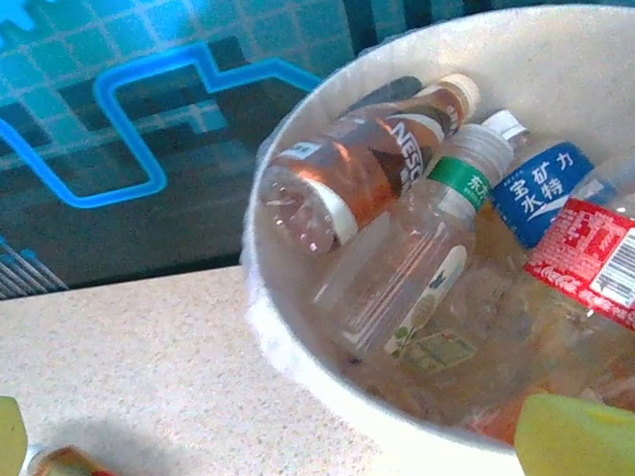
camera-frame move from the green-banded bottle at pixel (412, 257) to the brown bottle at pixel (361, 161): 4 cm left, 5 cm up and 4 cm back
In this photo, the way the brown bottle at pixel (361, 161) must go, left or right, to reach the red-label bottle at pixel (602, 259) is right.
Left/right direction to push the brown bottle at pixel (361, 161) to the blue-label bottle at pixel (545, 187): right.
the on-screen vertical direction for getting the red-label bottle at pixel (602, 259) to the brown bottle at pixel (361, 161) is up
